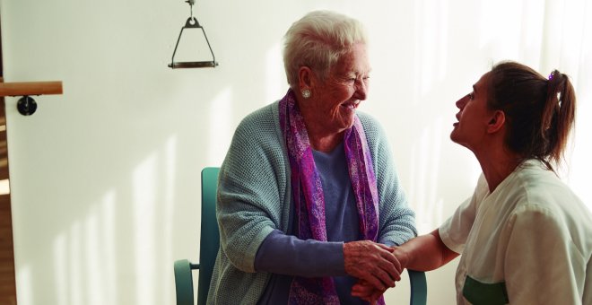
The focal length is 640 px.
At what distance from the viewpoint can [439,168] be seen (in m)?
2.96

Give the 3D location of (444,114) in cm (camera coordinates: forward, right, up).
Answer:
(292, 67, 17)

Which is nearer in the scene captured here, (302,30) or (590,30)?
(302,30)

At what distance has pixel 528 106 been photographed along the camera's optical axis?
57.2 inches

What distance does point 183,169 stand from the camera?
267cm

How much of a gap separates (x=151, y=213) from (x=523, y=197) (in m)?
1.68

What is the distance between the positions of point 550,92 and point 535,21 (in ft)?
5.11

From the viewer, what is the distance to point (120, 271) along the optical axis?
8.74 ft

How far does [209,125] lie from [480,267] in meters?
1.47

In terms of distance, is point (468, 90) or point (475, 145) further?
point (468, 90)

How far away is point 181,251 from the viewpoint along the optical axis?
2.71 m

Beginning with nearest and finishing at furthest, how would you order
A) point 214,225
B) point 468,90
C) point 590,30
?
point 214,225
point 590,30
point 468,90

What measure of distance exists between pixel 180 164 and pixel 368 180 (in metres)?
1.12

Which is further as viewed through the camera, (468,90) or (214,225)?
(468,90)

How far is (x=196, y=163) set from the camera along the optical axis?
2.69 metres

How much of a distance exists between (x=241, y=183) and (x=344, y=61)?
0.42m

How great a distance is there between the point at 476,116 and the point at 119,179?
158 cm

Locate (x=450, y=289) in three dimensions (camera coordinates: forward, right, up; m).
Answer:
(3.01, 0.73, -0.64)

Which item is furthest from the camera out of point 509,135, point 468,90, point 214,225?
point 468,90

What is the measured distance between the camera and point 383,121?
2.86 metres

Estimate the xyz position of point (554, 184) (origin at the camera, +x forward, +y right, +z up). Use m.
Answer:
(1.41, 0.57, -0.07)

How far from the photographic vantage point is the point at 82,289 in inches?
103

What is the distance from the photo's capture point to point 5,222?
7.79 ft
